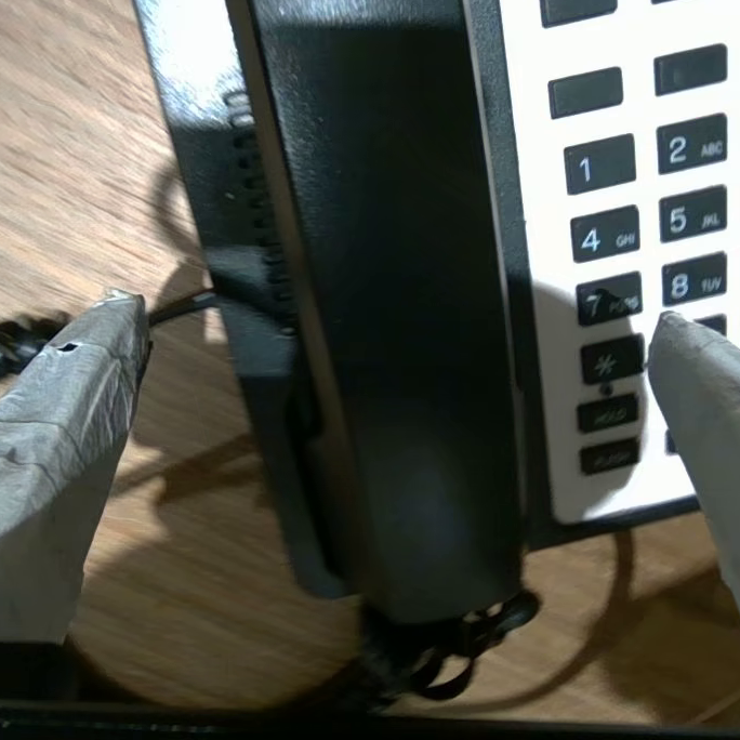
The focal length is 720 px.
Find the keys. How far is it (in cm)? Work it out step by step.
Pixel: (685, 214)
Edges: (659, 221), (726, 206)
Size in pixels = sqrt((726 - 659)^2 + (221 - 206)^2) = 69 px
Actual size ≈ 1.6 cm
Distance = focal length * actual size / size in pixels = 720 * 1.6 / 69 = 16.7 cm
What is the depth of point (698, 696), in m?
0.257
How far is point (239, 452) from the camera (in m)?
0.216
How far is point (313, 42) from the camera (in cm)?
11.9
